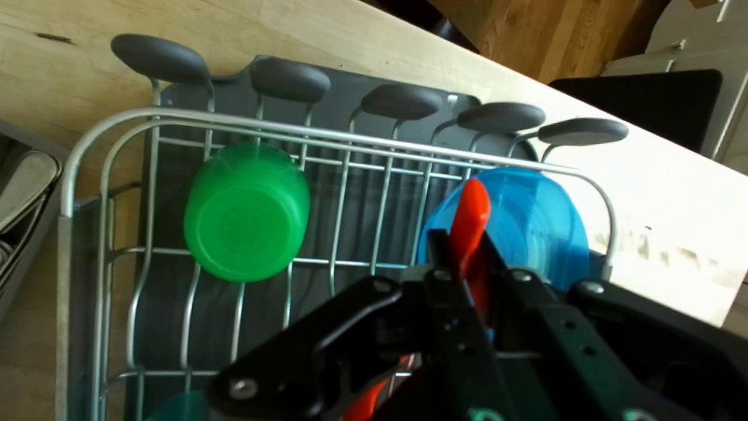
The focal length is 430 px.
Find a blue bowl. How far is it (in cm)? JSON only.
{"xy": [536, 227], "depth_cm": 33.1}
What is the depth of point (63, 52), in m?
0.292
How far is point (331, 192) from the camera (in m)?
0.327
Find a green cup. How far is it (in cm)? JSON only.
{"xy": [248, 202], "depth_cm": 20.9}
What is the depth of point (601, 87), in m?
1.213
